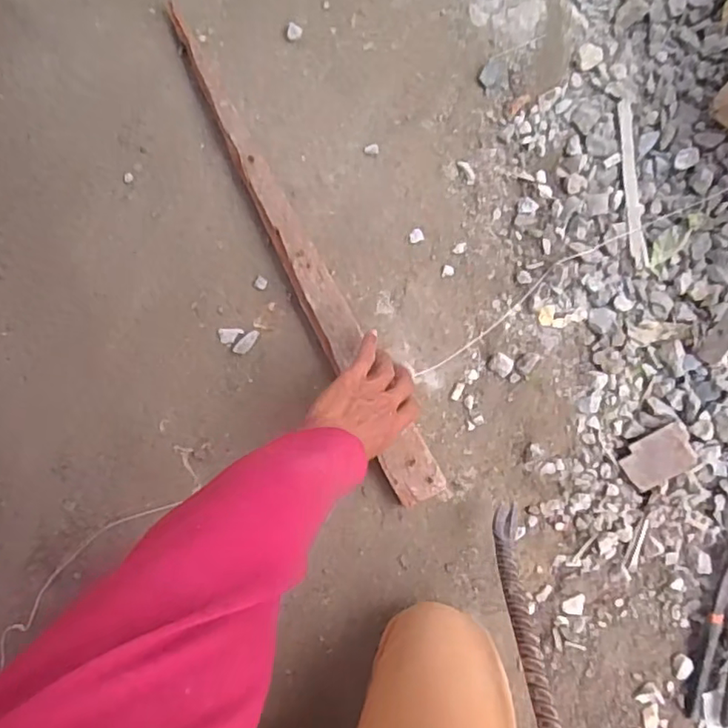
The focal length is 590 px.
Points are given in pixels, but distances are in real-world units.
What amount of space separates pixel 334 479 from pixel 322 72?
0.522m

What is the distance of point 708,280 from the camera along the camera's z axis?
701 mm

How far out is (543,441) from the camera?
708 mm

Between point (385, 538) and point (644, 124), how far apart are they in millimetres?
565

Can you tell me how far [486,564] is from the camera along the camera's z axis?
690 millimetres

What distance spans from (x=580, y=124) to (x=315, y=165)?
1.027 feet

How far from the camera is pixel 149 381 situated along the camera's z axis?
0.663 metres

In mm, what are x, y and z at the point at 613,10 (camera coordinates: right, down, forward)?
(289, -409, 731)

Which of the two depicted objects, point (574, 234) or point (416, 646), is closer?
point (416, 646)

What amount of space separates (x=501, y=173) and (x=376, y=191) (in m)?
0.150

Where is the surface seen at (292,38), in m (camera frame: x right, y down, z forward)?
(-0.084, -0.375, 0.707)

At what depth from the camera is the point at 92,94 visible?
67.8cm

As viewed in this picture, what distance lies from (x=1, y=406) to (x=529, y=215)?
64.6 centimetres

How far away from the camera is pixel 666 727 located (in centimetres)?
68.7

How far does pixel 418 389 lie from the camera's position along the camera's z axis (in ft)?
2.269

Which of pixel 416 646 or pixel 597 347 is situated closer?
pixel 416 646

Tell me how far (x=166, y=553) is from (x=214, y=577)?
0.083 feet

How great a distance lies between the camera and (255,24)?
706 millimetres

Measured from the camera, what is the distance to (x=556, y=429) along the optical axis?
707mm

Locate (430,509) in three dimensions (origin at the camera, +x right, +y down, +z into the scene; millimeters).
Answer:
(77, 170, 682)

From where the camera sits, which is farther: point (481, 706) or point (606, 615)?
point (606, 615)
